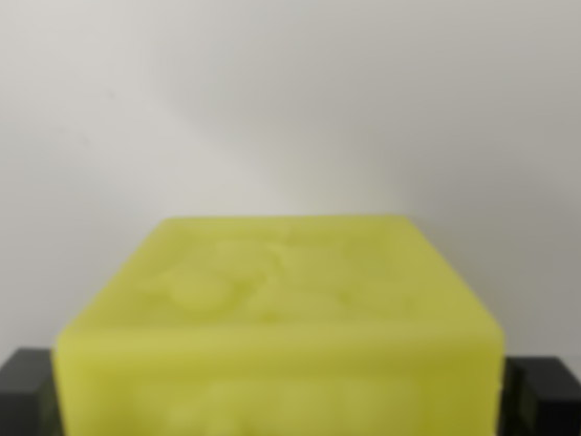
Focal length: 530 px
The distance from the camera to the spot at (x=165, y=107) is 10.8cm.
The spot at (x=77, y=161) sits 11.1cm from the camera.
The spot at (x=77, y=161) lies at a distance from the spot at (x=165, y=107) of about 2.2cm.
